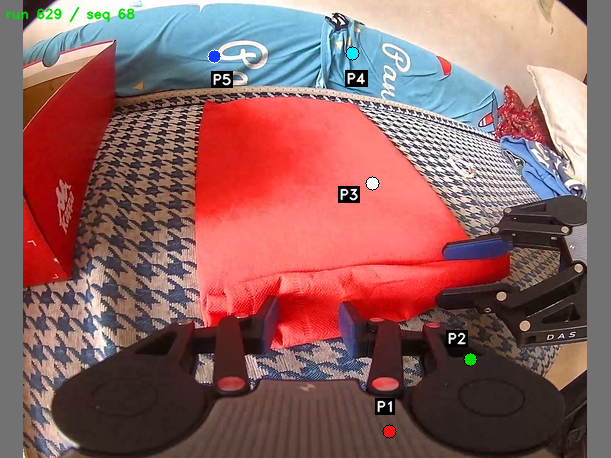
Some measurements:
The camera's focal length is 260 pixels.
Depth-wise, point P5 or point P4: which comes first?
The closer one is point P5.

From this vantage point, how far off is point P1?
Approximately 4.1 cm.

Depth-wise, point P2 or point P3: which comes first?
Point P2 is in front.

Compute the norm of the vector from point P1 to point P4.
~54.1 cm

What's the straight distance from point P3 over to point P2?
It's about 21.7 cm.

